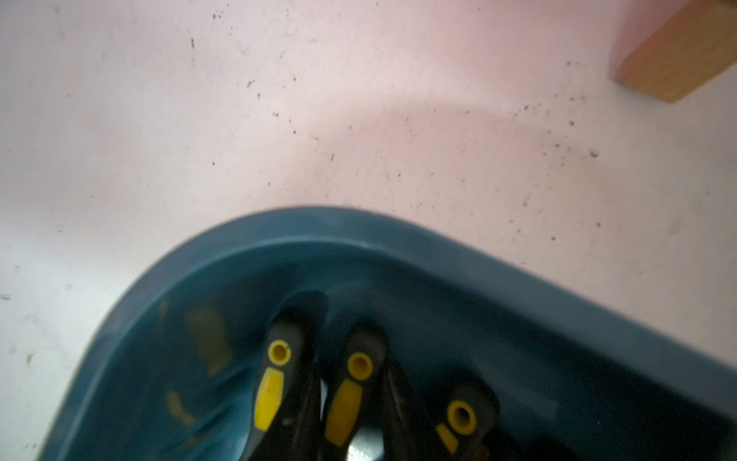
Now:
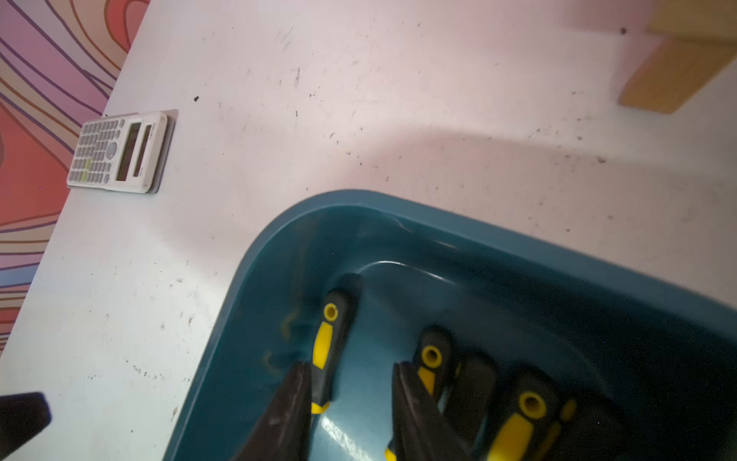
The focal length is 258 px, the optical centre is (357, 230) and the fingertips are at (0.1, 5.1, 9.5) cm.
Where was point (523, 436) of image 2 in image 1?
out of view
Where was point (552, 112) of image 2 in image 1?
[543, 86]
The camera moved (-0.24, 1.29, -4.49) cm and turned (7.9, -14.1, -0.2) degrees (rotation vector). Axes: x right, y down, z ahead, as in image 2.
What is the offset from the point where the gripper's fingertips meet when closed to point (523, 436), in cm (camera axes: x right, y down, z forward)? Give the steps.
Same point in image 1: out of view, so can't triangulate
Depth ≈ 10.4 cm
Right of the camera ≈ 6.8 cm
Down from the camera ≈ 7.8 cm
Offset = (right, down, depth) − fingertips = (6.8, 7.8, 10.4) − (0.1, 5.1, 9.5) = (6.7, 2.7, 0.9) cm
Is that point where the fingertips would close? no
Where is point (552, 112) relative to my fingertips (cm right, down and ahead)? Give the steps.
Same point in image 1: (543, 86)
Lens distortion: small
Corrected for the turn = (543, 86) rotated by (-7.9, 14.1, 0.2) degrees = (643, 102)
Disparity in x = 643 − 552 = 91 px
Pixels from centre = 643 − 357 = 286 px
Depth = (focal length × move right − pixels from centre × move ahead) ÷ disparity = (258 × (-0.24) − 286 × (-4.49)) ÷ 91 = (-61.92 − (-1284.14)) ÷ 91 = 1222.22 ÷ 91 = 13.4 cm
Right of the camera ≈ 10.2 cm
Down from the camera ≈ -5.7 cm
Offset = (right, down, depth) − fingertips = (10.2, -5.7, 13.4) − (0.1, 5.1, 9.5) = (10.1, -10.8, 3.9) cm
Is that point where the fingertips would close? no
